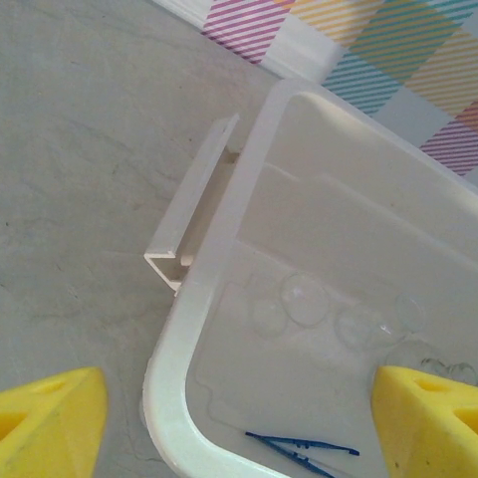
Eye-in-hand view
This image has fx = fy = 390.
With scissors working up from the picture's bottom, which of the handle seen at (191, 214) or the flask seen at (303, 298) do they reach first?
=> The flask
In a depth map where nearer surfaces are rendered brighter, which of the handle seen at (191, 214) or the flask seen at (303, 298) would appear brighter?
=> The handle
If the image were wrongly displayed as its mirror image, which way would one look from the flask seen at (303, 298) to find the handle seen at (191, 214), right or left?
=> Right
If a robot used the handle seen at (191, 214)'s position as its estimate of where the flask seen at (303, 298) is, which way would that estimate be off in the image, right or left?
=> Left
